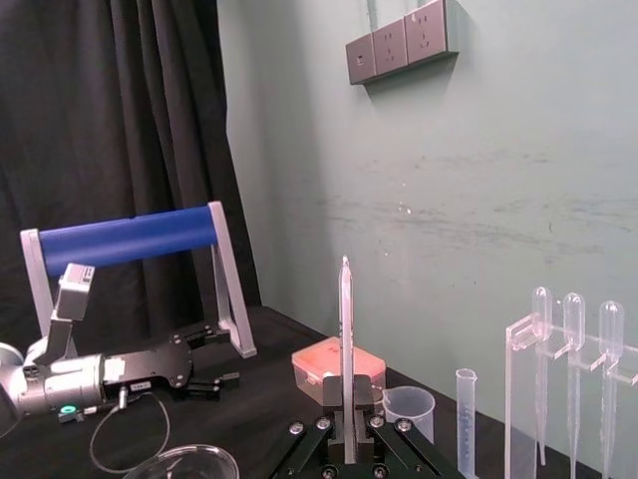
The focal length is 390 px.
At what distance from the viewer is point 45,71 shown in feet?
3.593

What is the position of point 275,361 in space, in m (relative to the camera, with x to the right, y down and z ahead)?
(-0.082, 0.200, 0.678)

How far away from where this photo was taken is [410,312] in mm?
940

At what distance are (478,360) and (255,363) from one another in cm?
45.6

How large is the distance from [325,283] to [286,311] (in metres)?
0.333

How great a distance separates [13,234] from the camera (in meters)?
1.135

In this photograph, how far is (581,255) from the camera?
1.966ft

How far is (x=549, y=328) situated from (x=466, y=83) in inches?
20.84

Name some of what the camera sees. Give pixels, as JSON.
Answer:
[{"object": "thermometer", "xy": [344, 320]}]

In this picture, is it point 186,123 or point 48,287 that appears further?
point 186,123

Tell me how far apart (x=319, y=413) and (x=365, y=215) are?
0.564 m

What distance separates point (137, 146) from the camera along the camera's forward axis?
1.072 meters

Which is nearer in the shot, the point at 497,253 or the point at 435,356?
the point at 497,253

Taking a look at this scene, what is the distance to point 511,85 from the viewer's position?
627 millimetres

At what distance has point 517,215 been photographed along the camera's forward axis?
0.667 m

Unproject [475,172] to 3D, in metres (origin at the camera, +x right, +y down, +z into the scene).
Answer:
(0.277, -0.134, 0.714)

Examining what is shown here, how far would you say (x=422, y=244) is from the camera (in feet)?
2.816

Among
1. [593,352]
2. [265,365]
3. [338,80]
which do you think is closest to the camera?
[593,352]
